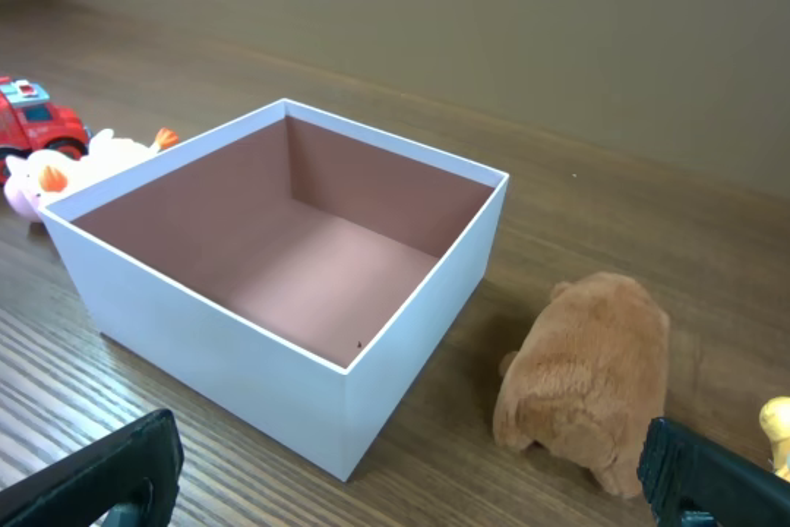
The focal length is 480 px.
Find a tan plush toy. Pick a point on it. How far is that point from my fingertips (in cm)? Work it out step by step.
Where the fingertips would meet: pixel (419, 436), depth ≈ 9.5 cm
Tan plush toy: pixel (581, 394), depth ≈ 22.2 cm
Ahead = object depth − fingertip depth = 22.2 − 9.5 = 12.7 cm
Right of the fingertips ≈ 7.6 cm
Down from the fingertips ≈ 2.8 cm
Straight-line distance = √(ahead² + right² + down²) = √(12.7² + 7.6² + 2.8²) = 15.1 cm
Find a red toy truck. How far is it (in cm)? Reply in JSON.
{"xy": [12, 123], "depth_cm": 37.8}
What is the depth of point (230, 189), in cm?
34.3
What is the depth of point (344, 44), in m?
0.663
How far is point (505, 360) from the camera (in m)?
0.309
